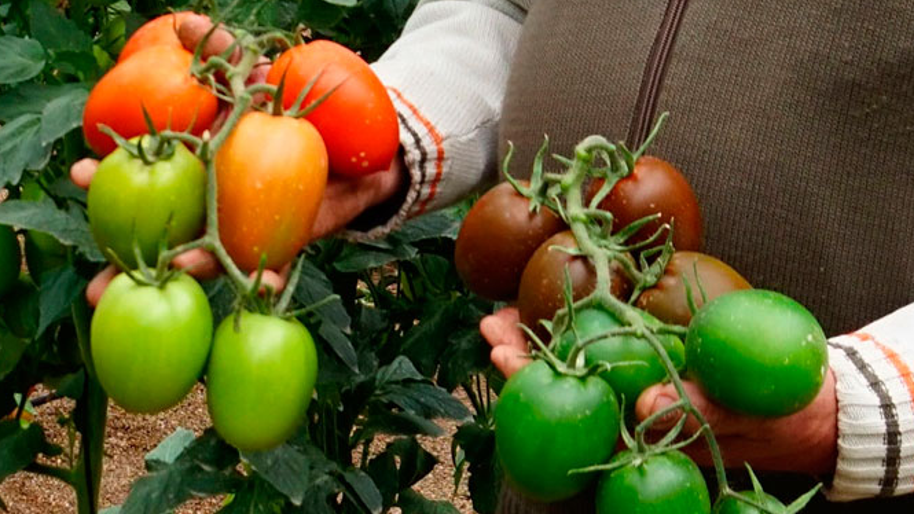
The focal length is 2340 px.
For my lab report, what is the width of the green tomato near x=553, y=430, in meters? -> Roughly 0.061 m.
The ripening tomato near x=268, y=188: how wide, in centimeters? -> Roughly 5.3 cm.
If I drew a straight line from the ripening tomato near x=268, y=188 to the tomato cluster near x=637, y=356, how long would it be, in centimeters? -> Roughly 20.2 cm.
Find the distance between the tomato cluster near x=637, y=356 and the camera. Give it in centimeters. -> Roughly 116.1 cm.
